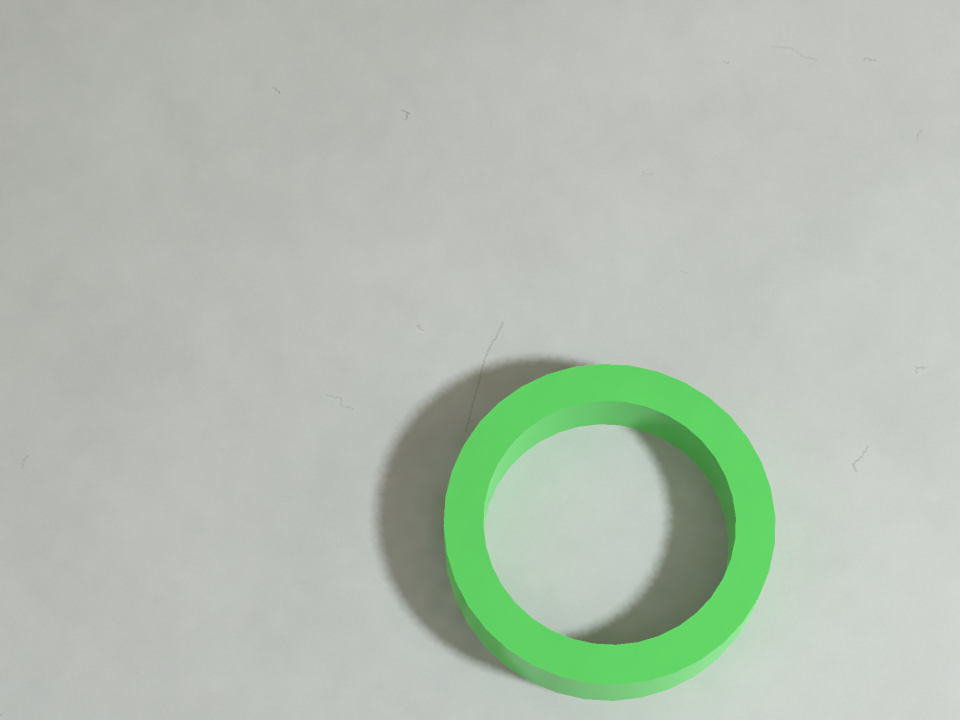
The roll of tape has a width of 9.9 cm.
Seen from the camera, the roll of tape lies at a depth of 80.5 cm.
